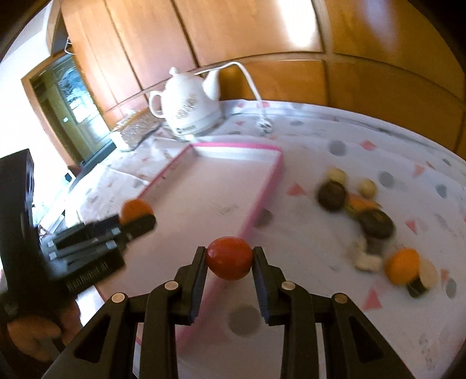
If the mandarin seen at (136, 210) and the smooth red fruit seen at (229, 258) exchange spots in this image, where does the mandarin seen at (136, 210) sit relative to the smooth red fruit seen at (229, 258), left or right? right
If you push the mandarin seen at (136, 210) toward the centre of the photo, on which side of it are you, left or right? left
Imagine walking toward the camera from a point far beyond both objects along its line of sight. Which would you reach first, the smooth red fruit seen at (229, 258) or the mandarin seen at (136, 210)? the mandarin
